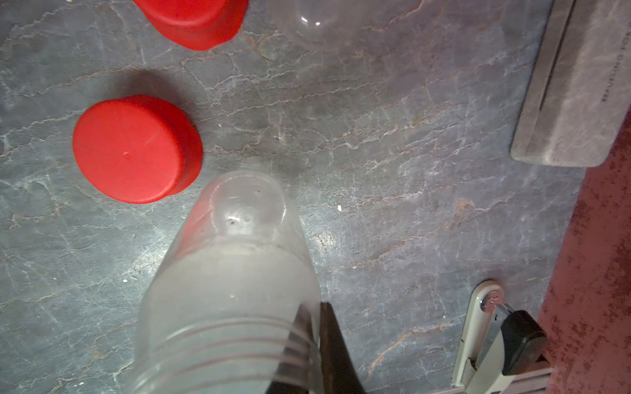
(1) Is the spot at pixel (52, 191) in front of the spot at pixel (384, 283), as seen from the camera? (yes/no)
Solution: Yes.
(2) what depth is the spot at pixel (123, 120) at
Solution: 13.6 cm.
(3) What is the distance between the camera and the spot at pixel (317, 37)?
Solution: 16.6 cm.
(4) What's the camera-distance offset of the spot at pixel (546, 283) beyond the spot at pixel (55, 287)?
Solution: 8.6 cm.
